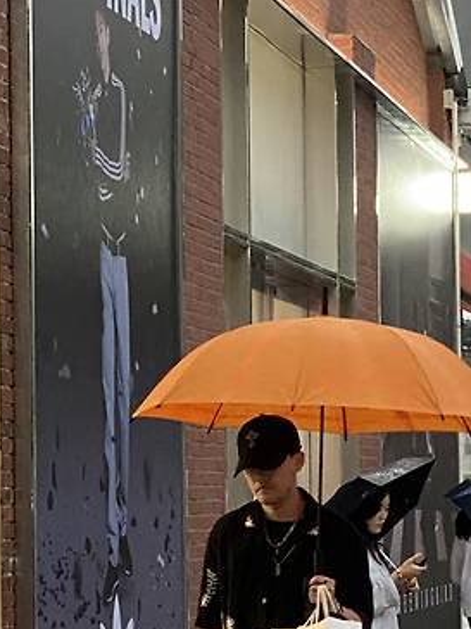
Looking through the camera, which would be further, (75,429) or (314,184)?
(314,184)

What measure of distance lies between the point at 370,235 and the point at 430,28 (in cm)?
419

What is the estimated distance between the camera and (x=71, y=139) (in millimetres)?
10635

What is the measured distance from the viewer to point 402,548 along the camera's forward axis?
1935cm

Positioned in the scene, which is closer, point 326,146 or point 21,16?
point 21,16

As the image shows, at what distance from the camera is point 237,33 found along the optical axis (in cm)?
1408

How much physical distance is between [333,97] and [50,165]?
23.7 ft

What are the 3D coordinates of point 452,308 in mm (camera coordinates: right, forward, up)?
(2184, 22691, 59)

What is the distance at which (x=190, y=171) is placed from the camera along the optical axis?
12834mm

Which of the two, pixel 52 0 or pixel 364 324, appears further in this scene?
pixel 52 0

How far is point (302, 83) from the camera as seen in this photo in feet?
55.7

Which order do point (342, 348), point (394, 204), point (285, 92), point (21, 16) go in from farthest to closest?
point (394, 204) → point (285, 92) → point (21, 16) → point (342, 348)

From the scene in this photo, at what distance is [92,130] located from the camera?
10.9 meters

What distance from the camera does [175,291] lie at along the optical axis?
40.0ft

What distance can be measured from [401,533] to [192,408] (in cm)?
1102

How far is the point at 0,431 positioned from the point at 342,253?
26.1 ft

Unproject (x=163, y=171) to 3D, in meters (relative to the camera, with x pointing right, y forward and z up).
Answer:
(-0.39, 12.11, 0.77)

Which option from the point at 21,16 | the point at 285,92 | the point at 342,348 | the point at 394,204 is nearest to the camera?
the point at 342,348

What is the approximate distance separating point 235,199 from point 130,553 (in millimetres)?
3274

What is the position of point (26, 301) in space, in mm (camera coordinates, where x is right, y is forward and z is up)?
(-930, 9993, 58)

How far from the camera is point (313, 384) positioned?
7358 millimetres

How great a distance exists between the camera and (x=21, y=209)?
9.98m

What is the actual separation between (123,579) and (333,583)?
173 inches
